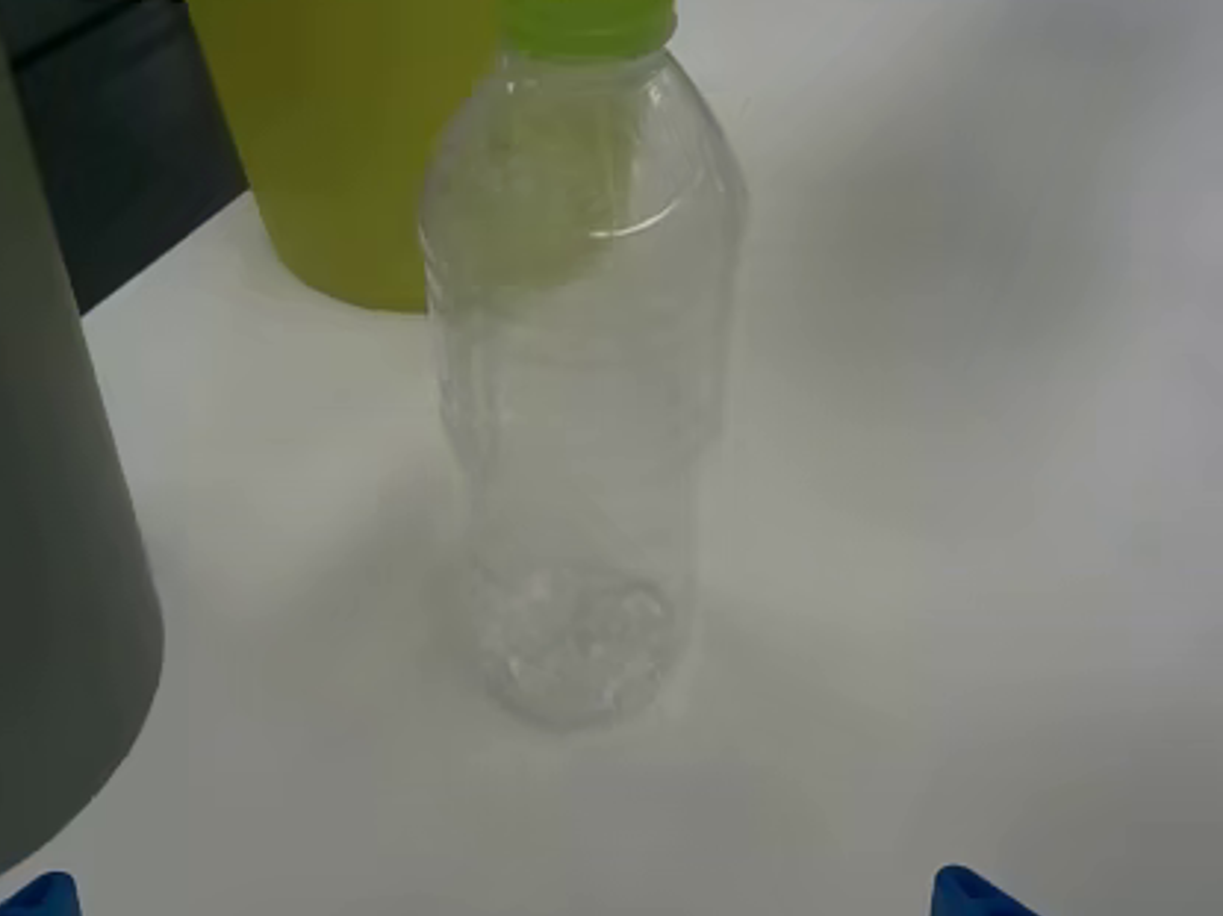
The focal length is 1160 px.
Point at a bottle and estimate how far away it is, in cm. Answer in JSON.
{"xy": [579, 245], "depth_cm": 21.4}
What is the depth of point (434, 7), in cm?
36.2
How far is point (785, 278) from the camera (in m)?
0.458
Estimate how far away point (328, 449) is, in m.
0.408
